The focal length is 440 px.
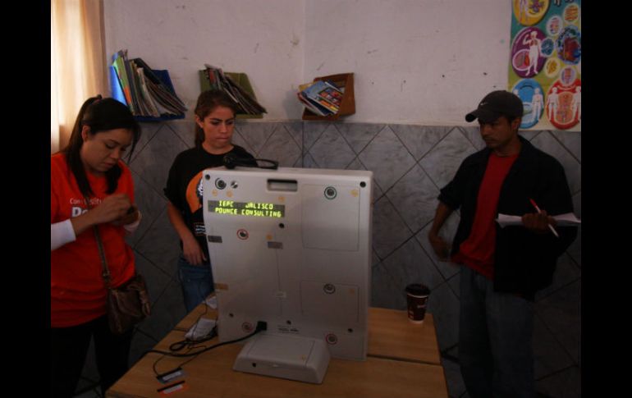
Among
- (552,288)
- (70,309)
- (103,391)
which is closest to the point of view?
(70,309)

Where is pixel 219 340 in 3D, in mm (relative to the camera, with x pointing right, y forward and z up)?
(-304, 1377, -447)

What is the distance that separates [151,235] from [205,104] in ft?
3.34

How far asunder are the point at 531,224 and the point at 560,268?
0.78 m

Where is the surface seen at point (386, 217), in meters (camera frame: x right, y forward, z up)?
(0.46, 2.87, -0.12)

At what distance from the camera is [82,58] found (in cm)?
214

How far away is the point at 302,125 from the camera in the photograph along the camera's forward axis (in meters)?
3.12

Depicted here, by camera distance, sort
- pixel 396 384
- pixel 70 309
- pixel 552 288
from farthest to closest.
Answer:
pixel 552 288, pixel 70 309, pixel 396 384

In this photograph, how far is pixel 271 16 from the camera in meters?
2.99

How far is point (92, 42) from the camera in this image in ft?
7.16

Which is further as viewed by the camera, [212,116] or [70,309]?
[212,116]

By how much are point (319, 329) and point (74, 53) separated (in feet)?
5.90

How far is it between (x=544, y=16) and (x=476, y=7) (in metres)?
0.37

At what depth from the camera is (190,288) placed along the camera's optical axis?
1.98m

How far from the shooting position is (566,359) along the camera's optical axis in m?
2.46

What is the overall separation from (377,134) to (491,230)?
106cm

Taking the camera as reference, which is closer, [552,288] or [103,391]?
[103,391]

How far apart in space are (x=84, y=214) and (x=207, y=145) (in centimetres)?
76

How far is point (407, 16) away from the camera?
2.71 m

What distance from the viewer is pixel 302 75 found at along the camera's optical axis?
3.11 metres

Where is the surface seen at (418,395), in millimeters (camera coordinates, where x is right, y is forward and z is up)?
(262, 1120, -504)

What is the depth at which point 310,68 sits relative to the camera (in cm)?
307

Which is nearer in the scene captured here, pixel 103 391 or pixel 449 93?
pixel 103 391
